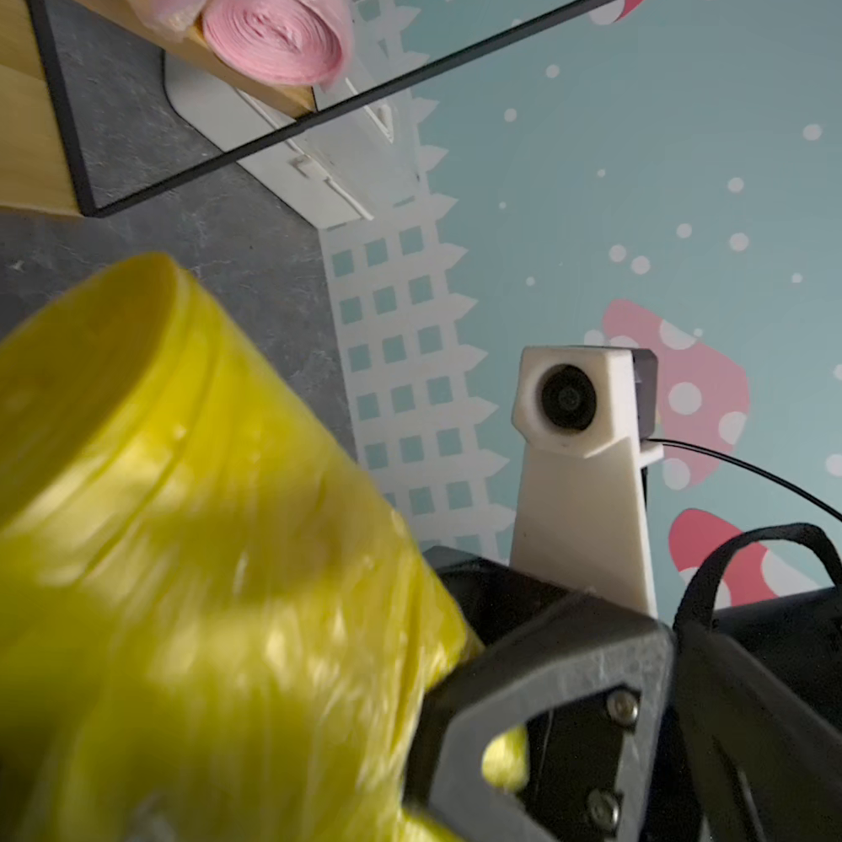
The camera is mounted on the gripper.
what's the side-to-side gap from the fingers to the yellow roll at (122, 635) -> About 3.3 cm to the left, I think.
